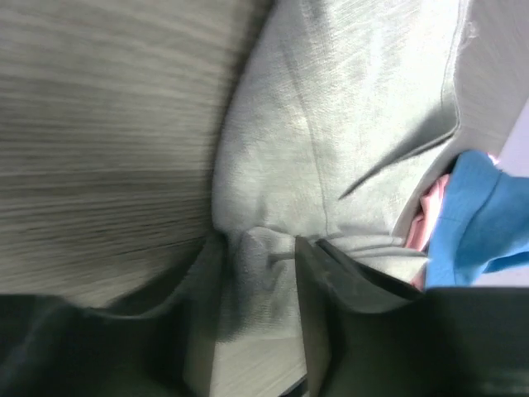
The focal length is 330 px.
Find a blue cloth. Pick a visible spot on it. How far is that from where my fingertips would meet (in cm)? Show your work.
Where the fingertips would meet: at (257, 240), depth ≈ 14.9 cm
Blue cloth: at (480, 236), depth ≈ 38.7 cm
Forward = object depth − fingertip depth = 38.7 − 14.9 = 23.8 cm
Right of the fingertips ≈ 26.3 cm
Down from the fingertips ≈ 2.5 cm
Distance = √(forward² + right² + down²) = √(23.8² + 26.3² + 2.5²) = 35.6 cm
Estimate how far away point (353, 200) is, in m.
0.217
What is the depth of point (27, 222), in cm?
9.2
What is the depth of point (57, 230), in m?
0.098
